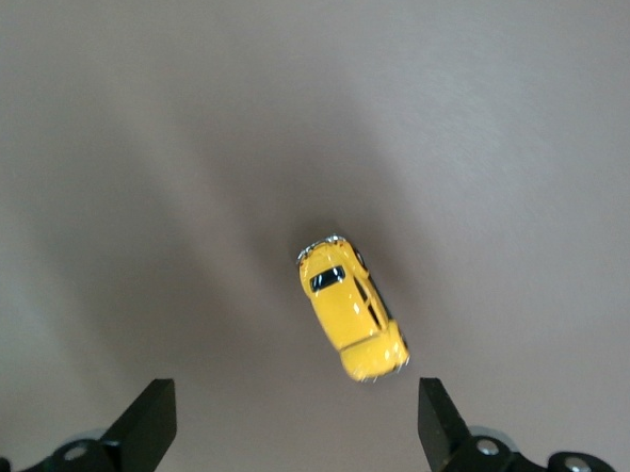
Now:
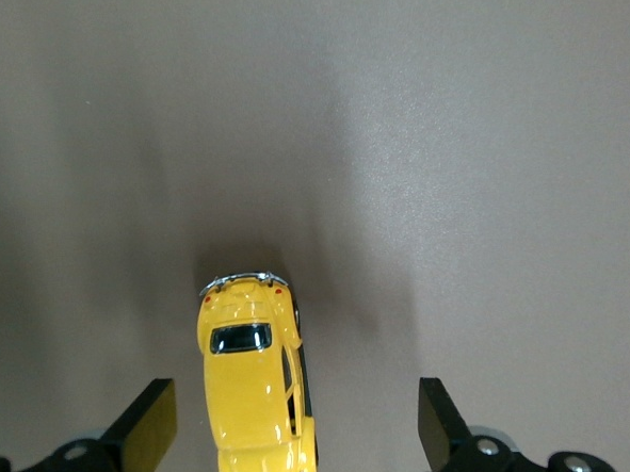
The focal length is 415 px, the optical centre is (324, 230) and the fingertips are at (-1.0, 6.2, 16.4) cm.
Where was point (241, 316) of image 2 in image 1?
[324, 266]
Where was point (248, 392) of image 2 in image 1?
[343, 310]
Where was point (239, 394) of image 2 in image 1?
[338, 313]
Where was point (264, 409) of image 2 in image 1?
[356, 317]
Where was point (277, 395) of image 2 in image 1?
[360, 307]
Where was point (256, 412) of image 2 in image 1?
[351, 320]
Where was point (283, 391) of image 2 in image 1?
[362, 303]
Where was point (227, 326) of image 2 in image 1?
[317, 274]
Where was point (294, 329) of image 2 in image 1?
[360, 266]
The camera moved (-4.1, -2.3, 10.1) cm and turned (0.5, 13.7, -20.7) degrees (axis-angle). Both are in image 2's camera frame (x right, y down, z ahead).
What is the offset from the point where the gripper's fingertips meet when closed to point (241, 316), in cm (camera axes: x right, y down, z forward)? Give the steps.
In image 1: (324, 266)
Lens distortion: small
With the camera's turn undone = (324, 266) rotated by (-0.5, -13.7, 20.7) degrees = (211, 250)
Parallax in y = 250 − 316 = -66 px
Pixels from centre = 250 − 230 = 20 px
Depth = (focal length × move down − pixels from centre × move ahead) / parallax = (415 × (-2.3) − 20 × 10.1) / (-66) = (-954.5 − 202) / (-66) = -1156.5 / (-66) = 17.5 cm
Right of the camera = (x − centre x) × depth / focal length = (241 − 324) × 17.5 / 415 = -3.5 cm
Down from the camera = (y − centre y) × depth / focal length = (316 − 230) × 17.5 / 415 = 3.6 cm
From the fingertips = (right, down, depth) − fingertips = (-3.5, 3.6, 17.5) − (-1.0, 6.2, 16.4) = (-2.5, -2.6, 1.1) cm
Would the fingertips close on that exact spot? no
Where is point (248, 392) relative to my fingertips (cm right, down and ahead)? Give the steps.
In image 1: (343, 310)
Lens distortion: small
With the camera's turn undone = (343, 310) rotated by (-0.5, -13.7, 20.7) degrees = (213, 299)
Parallax in y = 299 − 392 = -93 px
Pixels from centre = 299 − 230 = 69 px
Depth = (focal length × move down − pixels from centre × move ahead) / parallax = (415 × (-2.3) − 69 × 10.1) / (-93) = (-954.5 − 696.9) / (-93) = -1651.4 / (-93) = 17.8 cm
Right of the camera = (x − centre x) × depth / focal length = (248 − 324) × 17.8 / 415 = -3.3 cm
Down from the camera = (y − centre y) × depth / focal length = (392 − 230) × 17.8 / 415 = 6.9 cm
From the fingertips = (right, down, depth) − fingertips = (-3.3, 6.9, 17.8) − (-1.0, 6.2, 16.4) = (-2.3, 0.7, 1.4) cm
Would the fingertips close on that exact spot? maybe
